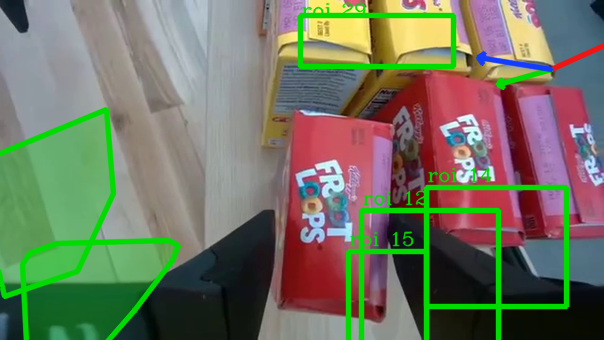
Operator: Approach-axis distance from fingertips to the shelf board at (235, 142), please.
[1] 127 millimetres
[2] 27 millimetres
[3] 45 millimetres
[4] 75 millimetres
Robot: 1
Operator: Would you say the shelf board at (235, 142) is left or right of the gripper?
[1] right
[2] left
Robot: 2
